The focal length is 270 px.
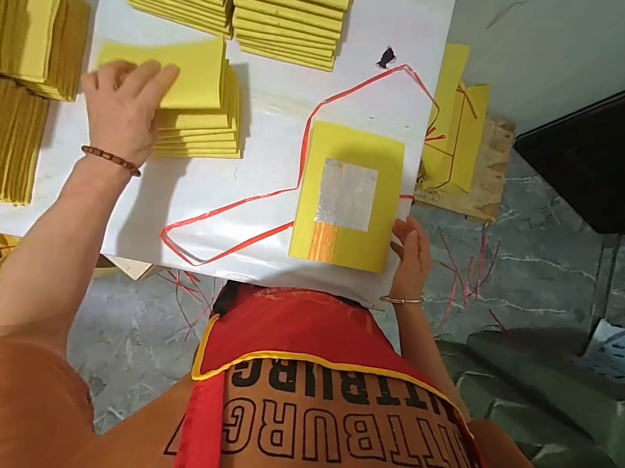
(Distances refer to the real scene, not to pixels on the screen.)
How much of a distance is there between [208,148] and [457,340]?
1.619 m

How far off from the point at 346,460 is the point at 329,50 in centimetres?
51.3

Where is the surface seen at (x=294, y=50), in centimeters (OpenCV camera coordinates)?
(-2.9, -30.5, 44.4)

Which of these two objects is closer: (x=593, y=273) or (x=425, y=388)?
(x=425, y=388)

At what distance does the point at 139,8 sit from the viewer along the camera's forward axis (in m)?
0.428

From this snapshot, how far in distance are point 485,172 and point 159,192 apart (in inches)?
59.84

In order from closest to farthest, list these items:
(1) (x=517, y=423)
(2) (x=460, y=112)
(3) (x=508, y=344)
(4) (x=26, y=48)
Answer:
(4) (x=26, y=48)
(1) (x=517, y=423)
(2) (x=460, y=112)
(3) (x=508, y=344)

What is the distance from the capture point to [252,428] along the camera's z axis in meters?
0.164

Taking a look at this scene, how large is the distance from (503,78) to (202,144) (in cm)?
167.2

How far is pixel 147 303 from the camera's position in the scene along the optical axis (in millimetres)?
1245

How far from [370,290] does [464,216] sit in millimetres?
1281

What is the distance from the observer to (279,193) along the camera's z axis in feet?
1.515

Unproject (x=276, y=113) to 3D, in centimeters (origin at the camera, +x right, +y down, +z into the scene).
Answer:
(-6.3, -21.1, 47.0)

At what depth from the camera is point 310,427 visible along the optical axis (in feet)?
0.563

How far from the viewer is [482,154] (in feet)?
4.570

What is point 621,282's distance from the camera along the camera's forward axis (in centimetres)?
178.9

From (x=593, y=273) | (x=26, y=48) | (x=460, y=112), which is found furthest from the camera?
(x=593, y=273)

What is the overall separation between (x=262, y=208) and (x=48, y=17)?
0.383 metres

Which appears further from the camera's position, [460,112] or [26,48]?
[460,112]

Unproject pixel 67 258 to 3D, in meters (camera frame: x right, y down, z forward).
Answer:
(-0.246, 0.024, 0.269)

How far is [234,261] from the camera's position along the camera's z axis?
444mm

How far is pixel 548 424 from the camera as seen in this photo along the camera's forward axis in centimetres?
79.8

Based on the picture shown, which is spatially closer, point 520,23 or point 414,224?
point 414,224
